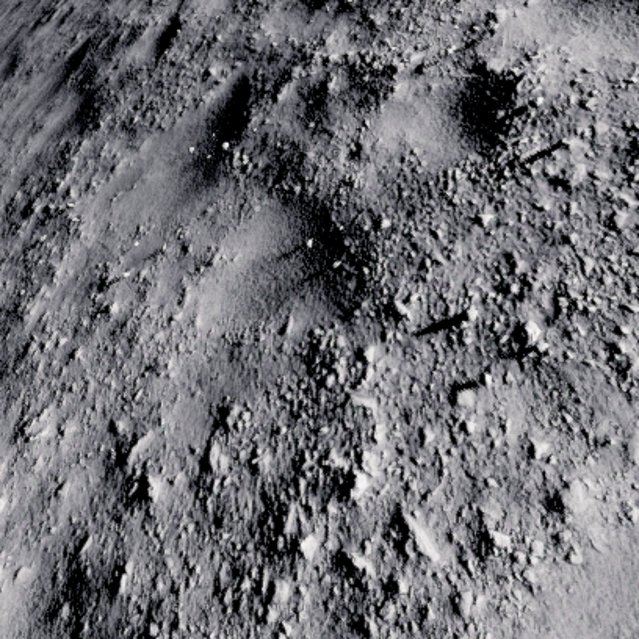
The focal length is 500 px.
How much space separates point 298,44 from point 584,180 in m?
2.66

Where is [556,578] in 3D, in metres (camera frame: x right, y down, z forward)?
(0.73, 0.79, 1.52)

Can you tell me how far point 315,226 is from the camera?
277 cm

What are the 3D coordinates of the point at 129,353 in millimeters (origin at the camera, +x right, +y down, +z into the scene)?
(-1091, 188, 2980)

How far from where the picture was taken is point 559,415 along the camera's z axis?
173 cm

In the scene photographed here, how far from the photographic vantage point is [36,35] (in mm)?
8434

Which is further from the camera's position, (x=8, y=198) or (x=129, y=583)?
(x=8, y=198)

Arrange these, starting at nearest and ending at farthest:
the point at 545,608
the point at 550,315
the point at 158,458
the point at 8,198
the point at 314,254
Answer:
the point at 545,608 < the point at 550,315 < the point at 158,458 < the point at 314,254 < the point at 8,198

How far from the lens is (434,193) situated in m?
2.48

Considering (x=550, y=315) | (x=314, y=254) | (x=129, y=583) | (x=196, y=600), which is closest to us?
(x=550, y=315)

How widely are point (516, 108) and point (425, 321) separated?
1280 mm

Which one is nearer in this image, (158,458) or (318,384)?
(318,384)

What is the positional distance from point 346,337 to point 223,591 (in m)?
1.14

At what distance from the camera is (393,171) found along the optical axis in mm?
2690

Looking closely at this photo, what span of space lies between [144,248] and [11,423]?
1.33 meters

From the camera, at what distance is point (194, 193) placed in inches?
137

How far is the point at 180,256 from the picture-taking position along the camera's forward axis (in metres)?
3.21

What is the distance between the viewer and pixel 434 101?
281 cm

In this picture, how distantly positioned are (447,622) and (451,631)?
28 mm

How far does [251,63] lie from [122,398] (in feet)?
9.40

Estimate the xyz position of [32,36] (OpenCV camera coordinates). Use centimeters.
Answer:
(-478, -476, 854)

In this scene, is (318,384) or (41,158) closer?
(318,384)

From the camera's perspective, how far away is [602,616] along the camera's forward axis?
4.69 feet
